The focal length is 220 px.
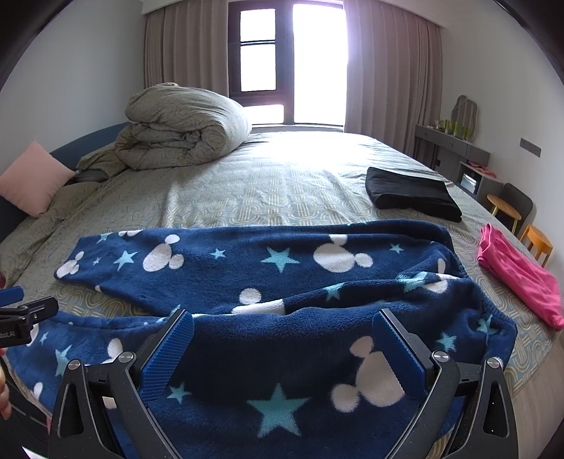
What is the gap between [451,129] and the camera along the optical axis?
153.6 cm

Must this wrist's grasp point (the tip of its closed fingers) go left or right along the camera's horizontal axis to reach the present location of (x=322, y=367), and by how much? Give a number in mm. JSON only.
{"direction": "right", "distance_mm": 35}

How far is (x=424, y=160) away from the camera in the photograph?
214.4cm

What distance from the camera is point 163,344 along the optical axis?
0.078 m

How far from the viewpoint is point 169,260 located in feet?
1.079

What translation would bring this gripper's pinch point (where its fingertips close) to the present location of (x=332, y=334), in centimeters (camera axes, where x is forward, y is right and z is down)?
(5.6, 4.4, 4.3)

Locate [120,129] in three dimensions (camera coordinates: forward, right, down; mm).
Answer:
(1099, -1213, -882)

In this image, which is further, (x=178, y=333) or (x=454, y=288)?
(x=454, y=288)

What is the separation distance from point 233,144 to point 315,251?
79.4cm

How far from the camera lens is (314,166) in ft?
2.364

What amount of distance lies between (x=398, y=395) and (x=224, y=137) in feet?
3.059

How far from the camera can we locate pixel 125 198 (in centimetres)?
60.2

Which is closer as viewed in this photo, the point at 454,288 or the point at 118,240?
the point at 454,288

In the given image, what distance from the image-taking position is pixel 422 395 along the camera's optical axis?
53 mm

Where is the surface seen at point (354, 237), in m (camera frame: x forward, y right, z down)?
(0.353, 0.119, -0.018)

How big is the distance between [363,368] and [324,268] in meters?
0.163

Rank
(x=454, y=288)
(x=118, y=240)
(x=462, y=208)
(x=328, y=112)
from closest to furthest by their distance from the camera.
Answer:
(x=454, y=288), (x=118, y=240), (x=462, y=208), (x=328, y=112)

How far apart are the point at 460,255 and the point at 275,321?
378 mm

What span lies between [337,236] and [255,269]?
146 mm

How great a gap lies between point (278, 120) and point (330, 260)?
2296 mm

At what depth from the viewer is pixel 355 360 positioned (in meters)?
0.183

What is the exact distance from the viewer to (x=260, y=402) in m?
0.161

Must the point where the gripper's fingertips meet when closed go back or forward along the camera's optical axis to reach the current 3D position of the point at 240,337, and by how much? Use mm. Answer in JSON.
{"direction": "forward", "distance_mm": 60}

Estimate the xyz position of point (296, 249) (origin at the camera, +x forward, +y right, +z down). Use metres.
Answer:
(0.351, 0.021, 0.003)

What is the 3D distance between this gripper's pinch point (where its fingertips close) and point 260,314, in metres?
0.093

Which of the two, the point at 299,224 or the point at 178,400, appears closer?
the point at 178,400

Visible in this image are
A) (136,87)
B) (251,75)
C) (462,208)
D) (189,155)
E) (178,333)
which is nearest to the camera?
(178,333)
